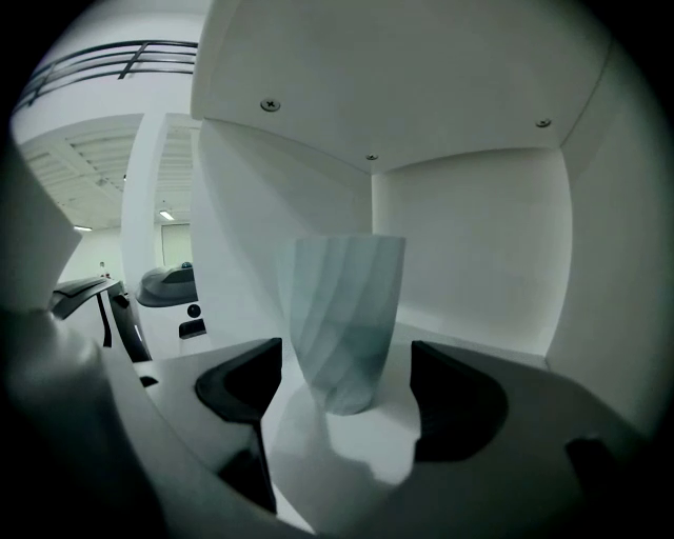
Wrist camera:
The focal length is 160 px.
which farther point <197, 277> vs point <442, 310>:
point <442, 310>
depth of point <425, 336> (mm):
187
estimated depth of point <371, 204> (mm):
208
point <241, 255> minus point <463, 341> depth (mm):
-46
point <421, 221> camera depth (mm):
185
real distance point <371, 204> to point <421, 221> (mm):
71
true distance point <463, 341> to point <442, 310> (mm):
49
